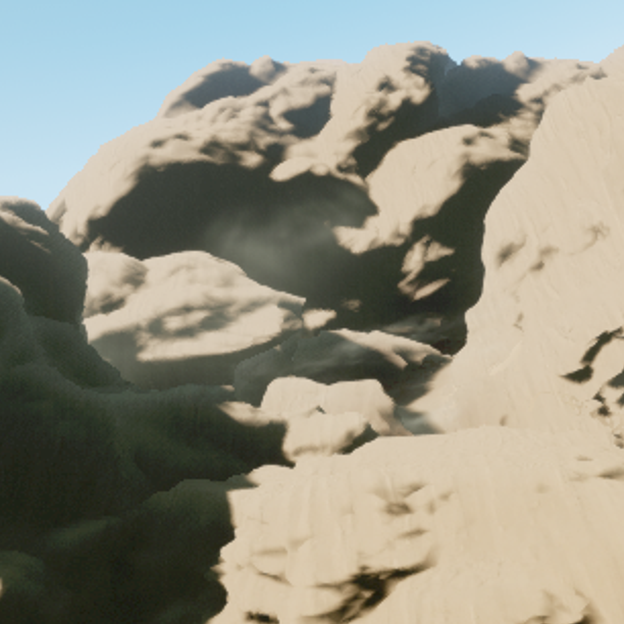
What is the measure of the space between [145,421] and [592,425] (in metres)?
38.5

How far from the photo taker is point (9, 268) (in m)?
62.0

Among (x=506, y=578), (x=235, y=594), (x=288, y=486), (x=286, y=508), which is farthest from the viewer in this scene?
(x=288, y=486)

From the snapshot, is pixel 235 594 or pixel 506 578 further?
pixel 235 594

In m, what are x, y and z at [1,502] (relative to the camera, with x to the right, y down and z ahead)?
(-14.68, 8.71, 37.80)

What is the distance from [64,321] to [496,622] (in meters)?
47.4

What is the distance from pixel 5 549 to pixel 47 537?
5.56 feet

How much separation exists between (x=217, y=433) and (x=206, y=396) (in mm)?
4063

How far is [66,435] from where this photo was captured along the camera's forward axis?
40.0 metres

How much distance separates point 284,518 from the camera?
31.4 meters

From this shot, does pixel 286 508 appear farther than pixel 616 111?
No

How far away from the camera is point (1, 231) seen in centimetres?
6368

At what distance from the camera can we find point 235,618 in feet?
96.5

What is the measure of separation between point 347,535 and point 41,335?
34450 millimetres

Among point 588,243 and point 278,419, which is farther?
point 588,243

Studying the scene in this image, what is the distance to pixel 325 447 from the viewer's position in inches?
2080

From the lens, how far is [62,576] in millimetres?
33240

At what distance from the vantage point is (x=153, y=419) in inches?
2052

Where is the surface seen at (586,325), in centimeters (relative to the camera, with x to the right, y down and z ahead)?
(2784, 134, 6368)

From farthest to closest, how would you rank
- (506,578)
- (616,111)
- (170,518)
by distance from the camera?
1. (616,111)
2. (170,518)
3. (506,578)

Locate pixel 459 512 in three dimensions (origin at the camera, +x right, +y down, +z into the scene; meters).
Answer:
(6.59, 8.34, 29.47)

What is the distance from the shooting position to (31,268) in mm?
62332

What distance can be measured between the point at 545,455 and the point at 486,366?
152 ft
